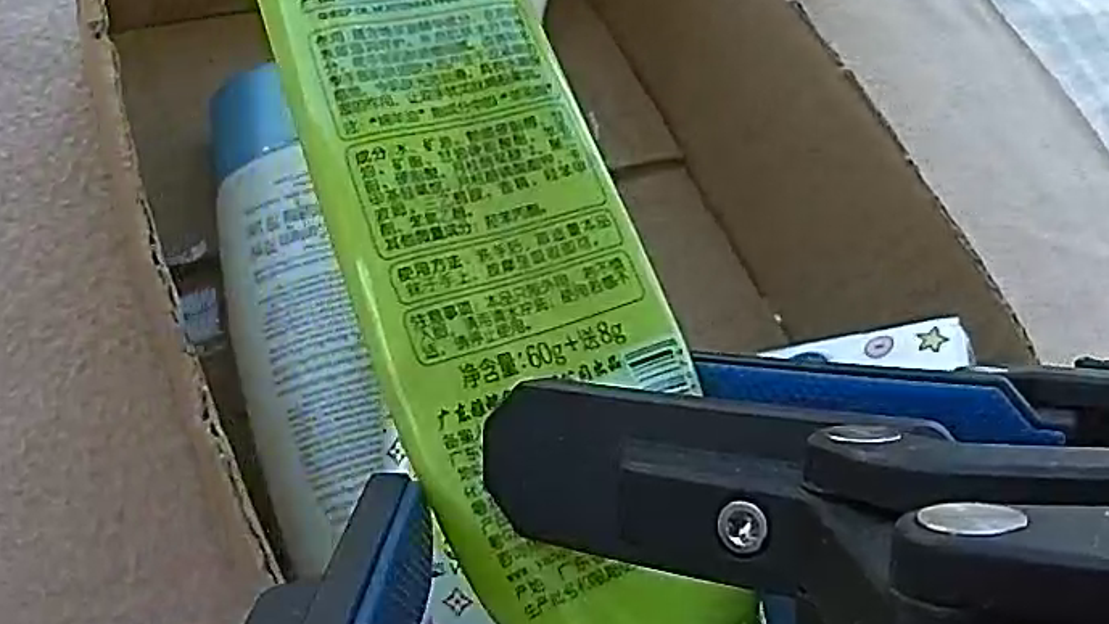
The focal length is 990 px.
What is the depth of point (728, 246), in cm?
28.2
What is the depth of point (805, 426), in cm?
9.0
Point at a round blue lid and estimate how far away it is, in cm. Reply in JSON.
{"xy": [253, 126], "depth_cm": 20.7}
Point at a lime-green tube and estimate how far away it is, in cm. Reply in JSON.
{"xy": [477, 221], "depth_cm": 13.1}
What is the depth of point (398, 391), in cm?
12.0
